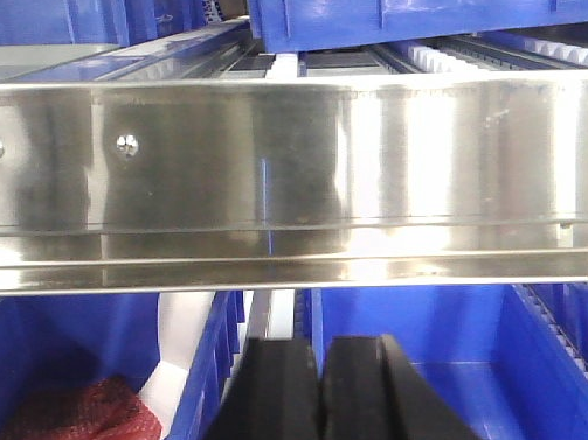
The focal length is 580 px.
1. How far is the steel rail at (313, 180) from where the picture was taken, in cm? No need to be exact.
Maybe 25 cm.
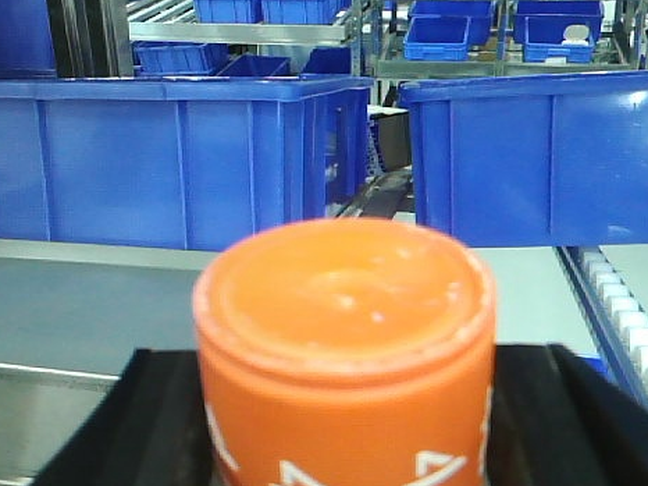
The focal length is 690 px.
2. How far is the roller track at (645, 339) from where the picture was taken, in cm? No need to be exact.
Maybe 50 cm.
